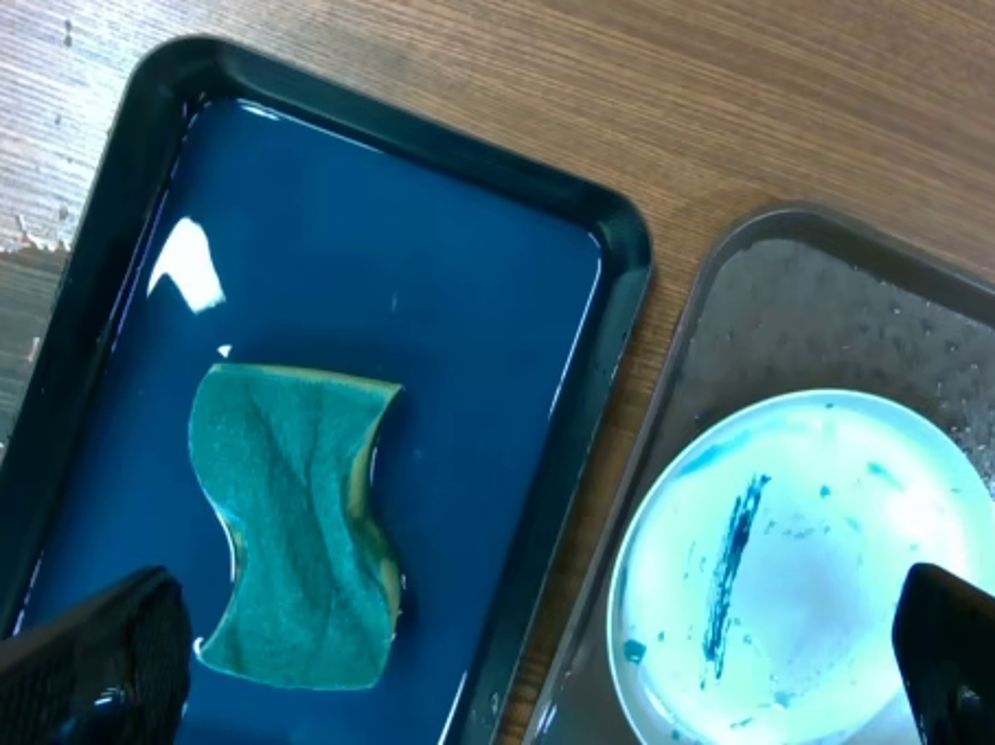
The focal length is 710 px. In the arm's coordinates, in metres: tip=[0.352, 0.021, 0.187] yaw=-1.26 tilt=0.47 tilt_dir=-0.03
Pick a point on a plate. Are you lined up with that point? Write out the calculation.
Plate: pixel (820, 494)
Spot straight below the gripper: (457, 424)
Gap right in the picture ≈ 0.161 m
Gap up in the picture ≈ -0.032 m
Picture right, in the arm's axes = (cos(yaw), sin(yaw)) = (cos(-1.26), sin(-1.26)) = (0.306, -0.952)
Picture up, in the arm's axes = (-sin(yaw), cos(yaw)) = (0.952, 0.306)
Move = gap right × picture right + gap up × picture up = 0.161 × (0.306, -0.952) + (-0.032) × (0.952, 0.306) = (0.019, -0.163) m
Goal = tip + move = (0.352, 0.021) + (0.019, -0.163) = (0.371, -0.142) m
Length of the move = √(0.019² + (-0.163)²) = 0.164 m
Lined up (within 0.02 m)? 0.164 ≥ 0.02, so no
